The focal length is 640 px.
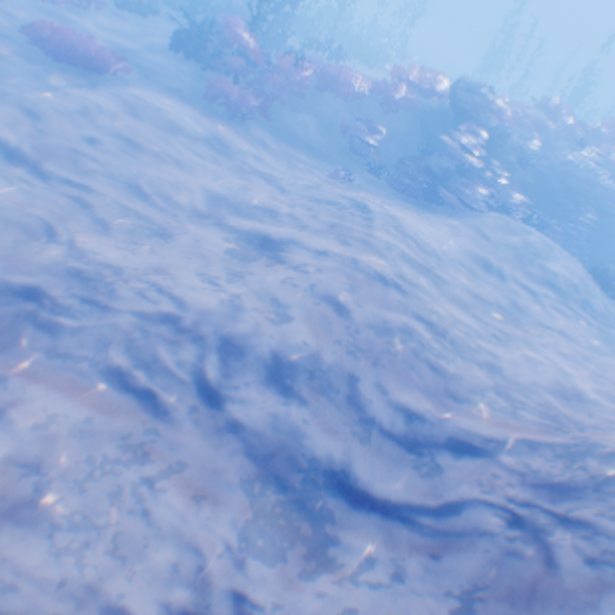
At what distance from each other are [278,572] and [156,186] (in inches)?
322

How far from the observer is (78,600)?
5.95 m

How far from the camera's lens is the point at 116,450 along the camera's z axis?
7.16 metres

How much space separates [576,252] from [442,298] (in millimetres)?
11721

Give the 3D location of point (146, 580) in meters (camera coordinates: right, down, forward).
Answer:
(-1.39, 2.36, 6.29)

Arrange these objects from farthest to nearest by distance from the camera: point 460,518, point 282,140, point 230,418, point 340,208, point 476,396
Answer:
point 282,140, point 340,208, point 476,396, point 230,418, point 460,518

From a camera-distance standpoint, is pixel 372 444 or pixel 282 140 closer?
pixel 372 444

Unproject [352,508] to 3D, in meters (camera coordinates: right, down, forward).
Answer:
(0.54, 2.16, 7.50)

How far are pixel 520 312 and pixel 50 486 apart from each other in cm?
1009

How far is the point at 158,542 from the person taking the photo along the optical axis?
6.59 metres

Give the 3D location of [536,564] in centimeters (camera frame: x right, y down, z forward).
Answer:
(223, 242, 643)

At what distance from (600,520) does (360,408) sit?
10.0ft

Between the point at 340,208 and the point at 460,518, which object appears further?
the point at 340,208

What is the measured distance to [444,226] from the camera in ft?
51.4

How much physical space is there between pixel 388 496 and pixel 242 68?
1503 centimetres

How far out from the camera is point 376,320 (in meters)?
10.00

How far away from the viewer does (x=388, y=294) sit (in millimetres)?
10902

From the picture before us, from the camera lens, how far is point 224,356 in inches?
341

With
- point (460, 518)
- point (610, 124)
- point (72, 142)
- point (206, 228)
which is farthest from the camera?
point (610, 124)

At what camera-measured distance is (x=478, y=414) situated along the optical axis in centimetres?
909

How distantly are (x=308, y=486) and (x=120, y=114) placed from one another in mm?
10340

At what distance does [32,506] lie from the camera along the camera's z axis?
6433 mm

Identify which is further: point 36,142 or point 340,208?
point 340,208
